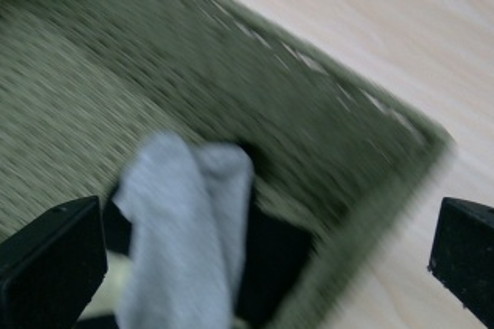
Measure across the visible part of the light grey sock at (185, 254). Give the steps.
Real span ≈ 7.4 cm
Edges: (132, 249), (241, 260)
Span in pixels = √((241 - 132)² + (260 - 249)²) = 110 px
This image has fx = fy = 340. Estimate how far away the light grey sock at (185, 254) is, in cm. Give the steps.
Depth = focal length × real span / span in pixels = 340 × 7.4 / 110 = 22.9 cm
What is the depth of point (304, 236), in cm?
24.6
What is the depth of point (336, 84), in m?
0.166
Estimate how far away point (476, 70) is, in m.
0.273
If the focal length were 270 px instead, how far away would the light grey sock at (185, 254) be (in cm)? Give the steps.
Depth = focal length × real span / span in pixels = 270 × 7.4 / 110 = 18.2 cm
